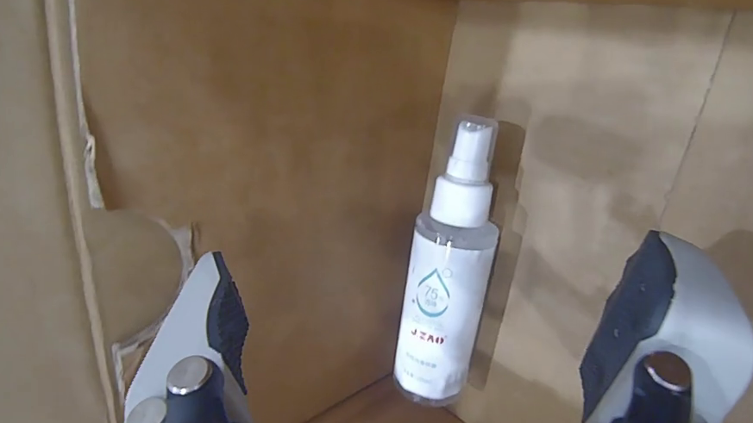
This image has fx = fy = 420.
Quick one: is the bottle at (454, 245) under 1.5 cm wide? No.
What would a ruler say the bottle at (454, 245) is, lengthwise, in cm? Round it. 14 cm.
